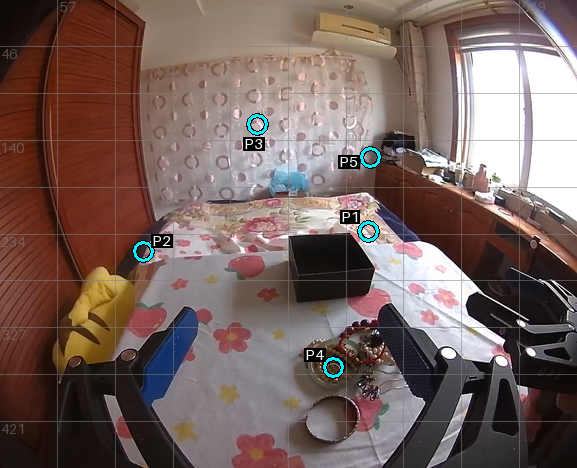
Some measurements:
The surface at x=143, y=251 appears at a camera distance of 86 cm.
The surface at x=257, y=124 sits 187 cm from the camera.
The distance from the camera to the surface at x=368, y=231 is 118 cm.
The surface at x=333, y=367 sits 24 cm from the camera.
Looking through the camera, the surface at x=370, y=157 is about 215 cm away.
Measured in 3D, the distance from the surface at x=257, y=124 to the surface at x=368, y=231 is 147 cm.
